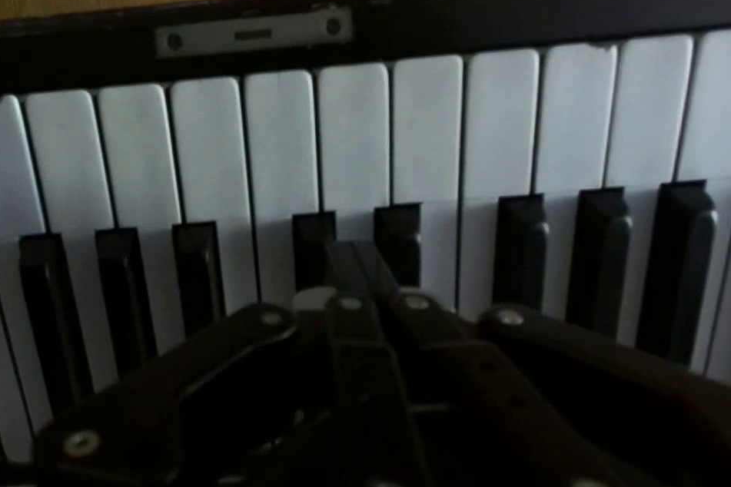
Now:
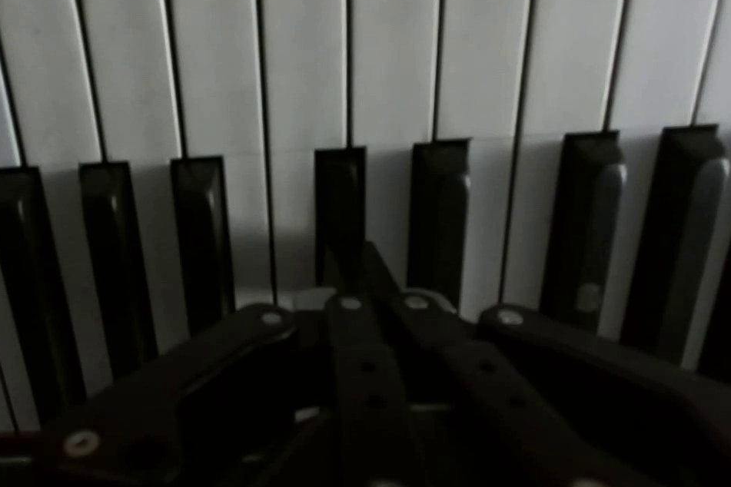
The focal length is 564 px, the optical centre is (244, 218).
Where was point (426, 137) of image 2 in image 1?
[385, 202]
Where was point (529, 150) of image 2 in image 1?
[470, 211]
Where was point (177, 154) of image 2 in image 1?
[178, 221]
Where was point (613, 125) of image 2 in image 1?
[538, 189]
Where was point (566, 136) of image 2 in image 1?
[500, 199]
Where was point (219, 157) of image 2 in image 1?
[213, 222]
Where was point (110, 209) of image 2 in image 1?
[122, 266]
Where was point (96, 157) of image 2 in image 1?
[109, 225]
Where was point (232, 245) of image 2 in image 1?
[226, 296]
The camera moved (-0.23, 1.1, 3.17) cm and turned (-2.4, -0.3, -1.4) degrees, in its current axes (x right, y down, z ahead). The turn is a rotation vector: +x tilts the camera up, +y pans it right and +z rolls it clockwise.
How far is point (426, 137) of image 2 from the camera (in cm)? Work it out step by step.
Same point in image 1: (385, 202)
Lens distortion: small
Without the rotation = (385, 202) rotated by (2.4, 0.3, 1.4) degrees = (389, 182)
Disparity in y = 182 − 137 = 45 px
Pixels from centre = 182 − 218 = -36 px
Depth = (focal length × move down − pixels from centre × move ahead) / disparity = (564 × 1.1 − (-36) × 3.17) / 45 = (620.4 − (-114.12)) / 45 = 734.52 / 45 = 16.3 cm
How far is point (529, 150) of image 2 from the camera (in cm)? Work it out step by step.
Same point in image 1: (470, 211)
Lens distortion: small
Without the rotation = (470, 211) rotated by (2.4, 0.3, 1.4) degrees = (474, 193)
Disparity in x = 474 − 529 = -55 px
Pixels from centre = 474 − 244 = 230 px
Depth = (focal length × move right − pixels from centre × move ahead) / disparity = (564 × (-0.23) − 230 × 3.17) / (-55) = (-129.72 − 729.1) / (-55) = -858.82 / (-55) = 15.6 cm
